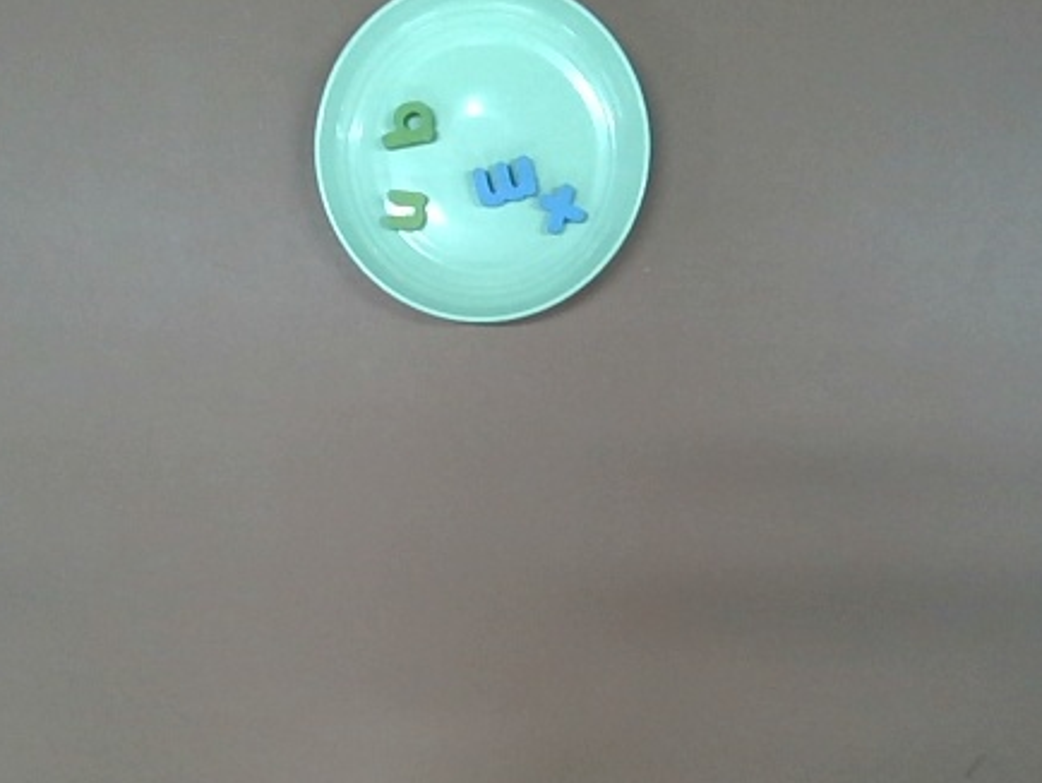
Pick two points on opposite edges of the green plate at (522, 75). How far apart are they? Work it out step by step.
Actual size ≈ 19.9 cm
Edges: (315, 147), (649, 147)
Apparent size = 649 − 315 = 334 px
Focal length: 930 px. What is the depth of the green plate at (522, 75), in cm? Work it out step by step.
Distance from the camera = focal length × actual size ÷ apparent size = 930 × 19.9 ÷ 334 = 55.4 cm
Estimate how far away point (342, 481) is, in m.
0.616
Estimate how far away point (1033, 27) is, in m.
0.554
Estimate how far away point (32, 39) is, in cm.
57.2
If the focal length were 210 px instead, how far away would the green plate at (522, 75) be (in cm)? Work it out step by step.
Distance from the camera = focal length × actual size ÷ apparent size = 210 × 19.9 ÷ 334 = 12.5 cm
